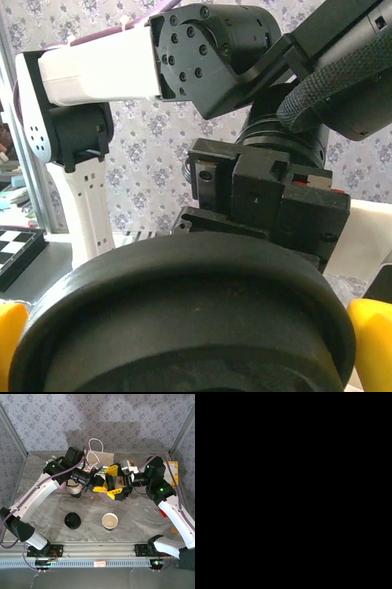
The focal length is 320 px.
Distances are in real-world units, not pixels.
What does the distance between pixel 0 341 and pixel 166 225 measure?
0.78m

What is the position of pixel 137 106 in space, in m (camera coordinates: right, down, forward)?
(-0.131, -0.200, 0.709)

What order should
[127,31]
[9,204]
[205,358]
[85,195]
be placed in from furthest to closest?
[9,204] → [85,195] → [127,31] → [205,358]

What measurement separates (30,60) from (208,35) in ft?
0.76

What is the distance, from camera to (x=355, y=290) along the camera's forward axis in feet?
2.16

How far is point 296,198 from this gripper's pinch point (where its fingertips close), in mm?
57

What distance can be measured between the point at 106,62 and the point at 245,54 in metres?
0.13

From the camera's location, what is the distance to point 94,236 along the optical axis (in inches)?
17.48

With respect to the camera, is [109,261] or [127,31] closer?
[109,261]

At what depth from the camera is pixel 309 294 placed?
0.07m

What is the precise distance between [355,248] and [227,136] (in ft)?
2.01

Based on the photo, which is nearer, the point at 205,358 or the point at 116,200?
the point at 205,358

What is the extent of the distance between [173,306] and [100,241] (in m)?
0.41

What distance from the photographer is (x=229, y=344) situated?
0.198 feet

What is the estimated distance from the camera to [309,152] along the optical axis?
170 mm

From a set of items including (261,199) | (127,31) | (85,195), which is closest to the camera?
(261,199)

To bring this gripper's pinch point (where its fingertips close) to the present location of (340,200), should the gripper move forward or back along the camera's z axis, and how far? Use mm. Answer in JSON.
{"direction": "forward", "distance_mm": 22}

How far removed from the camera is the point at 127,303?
0.232 feet

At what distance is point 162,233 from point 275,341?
0.81 metres

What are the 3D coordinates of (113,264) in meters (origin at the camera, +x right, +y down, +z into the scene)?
(-0.019, 0.015, 0.071)

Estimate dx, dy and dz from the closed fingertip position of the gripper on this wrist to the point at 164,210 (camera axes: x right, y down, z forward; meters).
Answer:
(-0.080, 0.002, 0.736)

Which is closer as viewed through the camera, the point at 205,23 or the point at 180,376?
the point at 180,376

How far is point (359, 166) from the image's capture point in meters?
0.75

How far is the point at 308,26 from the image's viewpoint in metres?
0.17

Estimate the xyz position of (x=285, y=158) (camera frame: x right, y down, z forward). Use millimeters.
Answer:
(35, -15, 127)

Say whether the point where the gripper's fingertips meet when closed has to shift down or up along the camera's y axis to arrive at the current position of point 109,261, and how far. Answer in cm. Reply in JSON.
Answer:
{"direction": "up", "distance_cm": 2.1}

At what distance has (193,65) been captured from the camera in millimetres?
196
